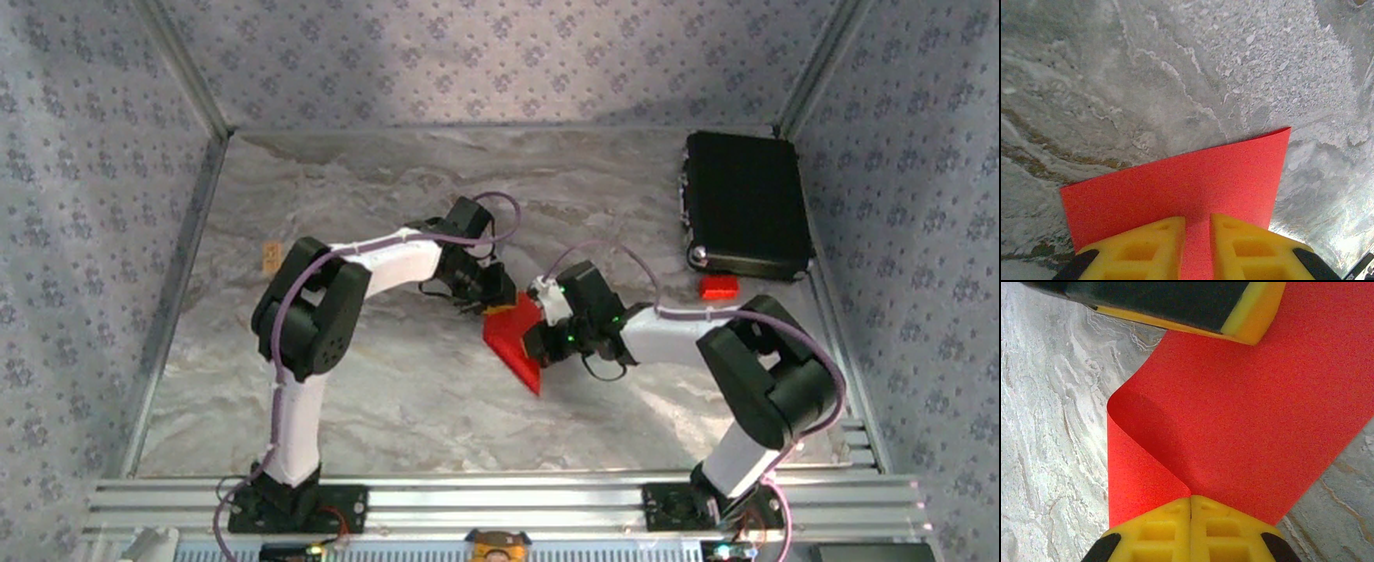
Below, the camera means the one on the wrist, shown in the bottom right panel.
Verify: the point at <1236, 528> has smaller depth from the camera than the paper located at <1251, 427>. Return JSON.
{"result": true}
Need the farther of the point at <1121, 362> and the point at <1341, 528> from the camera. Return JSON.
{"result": "point at <1121, 362>"}
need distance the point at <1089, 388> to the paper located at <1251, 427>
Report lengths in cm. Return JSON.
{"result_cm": 10.7}
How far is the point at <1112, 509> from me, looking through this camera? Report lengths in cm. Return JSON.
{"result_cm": 12.4}
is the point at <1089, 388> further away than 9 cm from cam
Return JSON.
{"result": true}
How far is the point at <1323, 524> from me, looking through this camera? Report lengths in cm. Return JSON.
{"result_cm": 8.1}
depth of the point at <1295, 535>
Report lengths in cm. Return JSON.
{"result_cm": 8.4}
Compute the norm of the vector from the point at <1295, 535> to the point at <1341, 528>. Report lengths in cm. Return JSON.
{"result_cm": 1.5}
